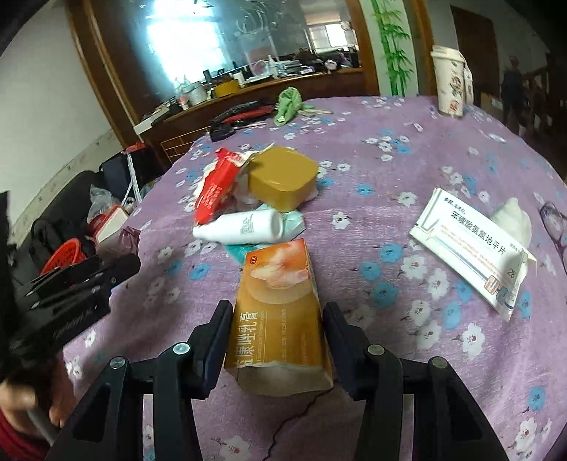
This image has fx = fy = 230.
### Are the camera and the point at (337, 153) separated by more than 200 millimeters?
Yes

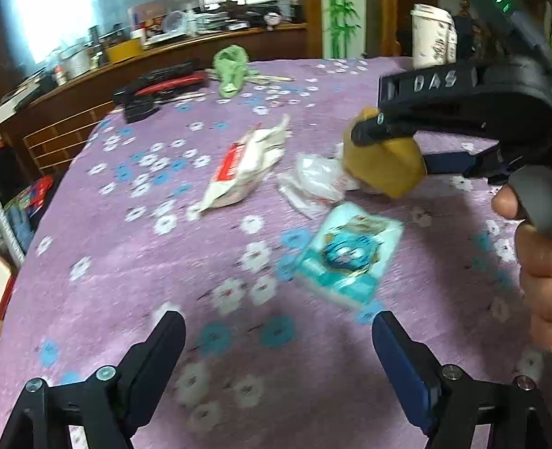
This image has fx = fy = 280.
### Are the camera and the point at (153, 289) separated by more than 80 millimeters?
Yes

